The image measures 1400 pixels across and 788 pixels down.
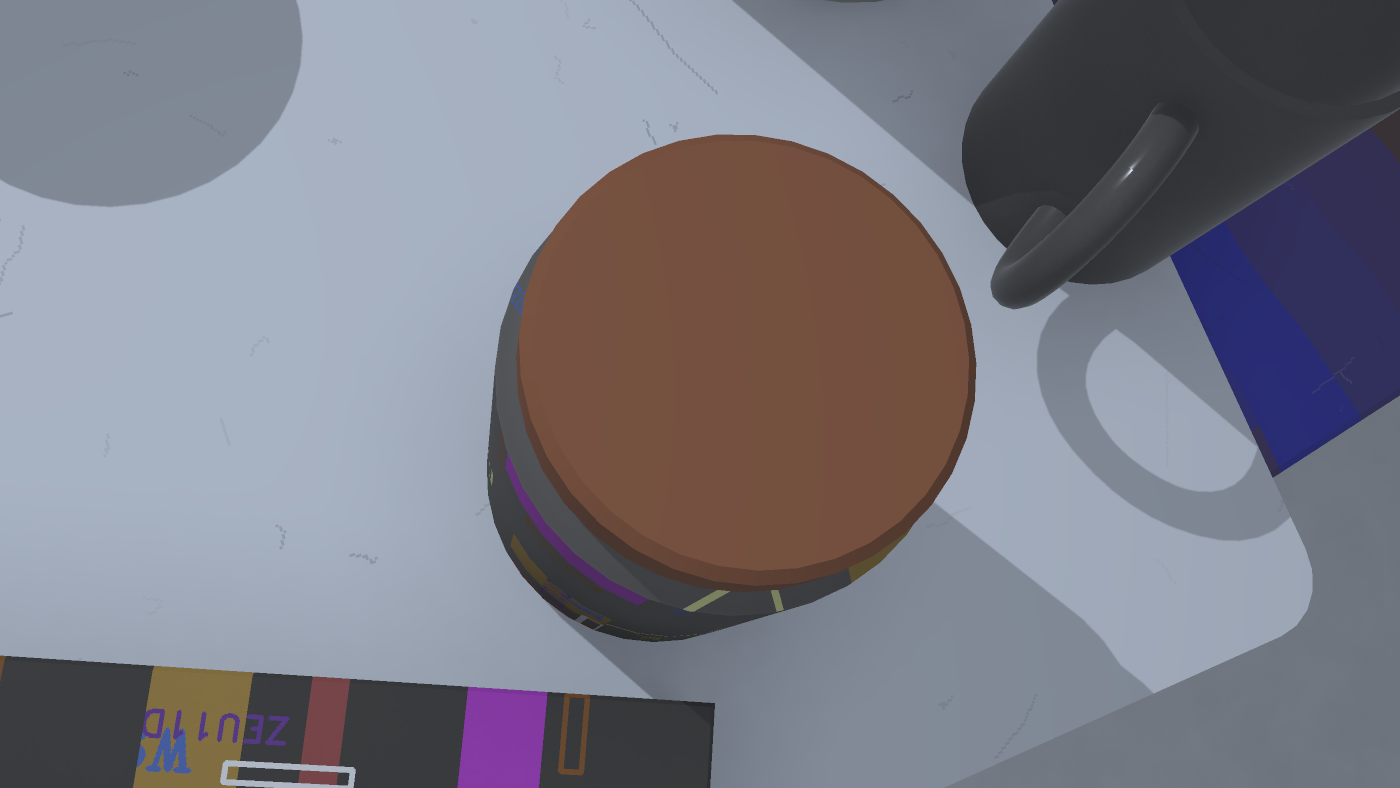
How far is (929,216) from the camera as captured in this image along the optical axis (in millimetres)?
327

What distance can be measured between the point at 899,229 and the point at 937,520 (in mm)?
126

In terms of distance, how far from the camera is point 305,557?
0.279 metres

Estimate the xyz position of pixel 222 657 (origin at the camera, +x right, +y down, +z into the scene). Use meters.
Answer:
(-0.103, 0.057, 0.271)

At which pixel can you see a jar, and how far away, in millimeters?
[723, 389], 187 millimeters

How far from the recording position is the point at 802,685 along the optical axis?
29.2 cm

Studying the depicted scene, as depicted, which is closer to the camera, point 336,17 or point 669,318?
point 669,318

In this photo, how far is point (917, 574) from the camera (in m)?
0.303

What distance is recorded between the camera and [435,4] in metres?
0.316

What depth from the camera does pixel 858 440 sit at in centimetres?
18.9

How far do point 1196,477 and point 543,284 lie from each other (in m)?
0.207

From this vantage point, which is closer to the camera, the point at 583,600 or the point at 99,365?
the point at 583,600

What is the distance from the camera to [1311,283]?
1.130 ft

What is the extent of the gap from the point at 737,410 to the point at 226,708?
0.394 ft

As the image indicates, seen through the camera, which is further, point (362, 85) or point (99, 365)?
point (362, 85)

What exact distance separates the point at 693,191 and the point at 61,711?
0.151m

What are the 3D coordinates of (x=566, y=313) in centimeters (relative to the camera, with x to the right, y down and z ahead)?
(-2.0, -1.2, 18.6)

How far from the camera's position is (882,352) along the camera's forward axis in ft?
0.633
